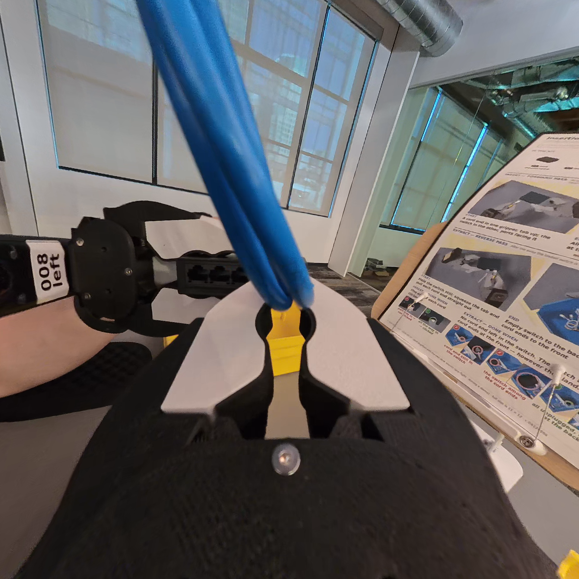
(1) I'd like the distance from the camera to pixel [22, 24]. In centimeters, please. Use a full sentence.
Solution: Along the camera's viewing axis, pixel [22, 24] is 164.0 centimeters out.
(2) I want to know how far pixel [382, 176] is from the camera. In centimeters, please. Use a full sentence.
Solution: From the lens, pixel [382, 176] is about 337.7 centimeters away.
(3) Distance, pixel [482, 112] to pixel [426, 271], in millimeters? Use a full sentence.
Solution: distance from pixel [482, 112] to pixel [426, 271] is roughly 5542 millimeters
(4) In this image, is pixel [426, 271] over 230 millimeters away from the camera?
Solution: Yep
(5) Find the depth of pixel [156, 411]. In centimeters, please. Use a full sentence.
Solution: Pixel [156, 411] has a depth from the camera of 6.3 centimeters.
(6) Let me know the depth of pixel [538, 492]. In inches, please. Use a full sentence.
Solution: The range from the camera to pixel [538, 492] is 14.5 inches.
